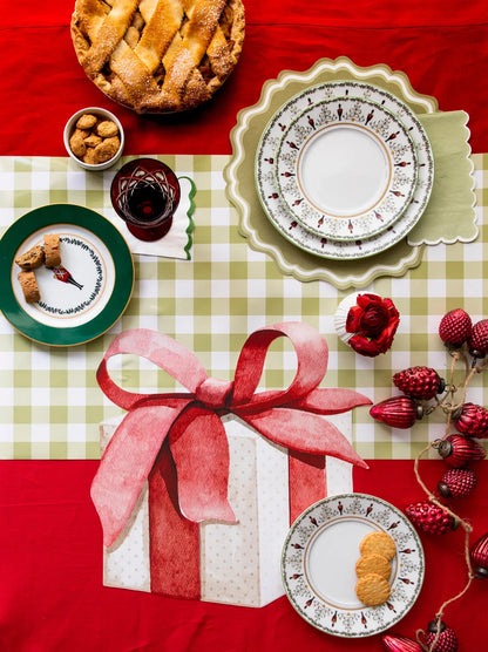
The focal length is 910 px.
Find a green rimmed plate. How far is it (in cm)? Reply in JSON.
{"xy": [338, 558], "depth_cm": 133.6}
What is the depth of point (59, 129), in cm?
135.6
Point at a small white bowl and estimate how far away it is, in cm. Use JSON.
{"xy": [72, 129], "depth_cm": 133.3}
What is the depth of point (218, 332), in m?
1.354
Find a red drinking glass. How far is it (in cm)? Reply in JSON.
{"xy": [146, 197], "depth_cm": 132.7}
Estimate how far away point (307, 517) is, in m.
1.323
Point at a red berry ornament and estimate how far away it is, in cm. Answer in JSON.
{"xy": [429, 517], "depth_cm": 131.0}
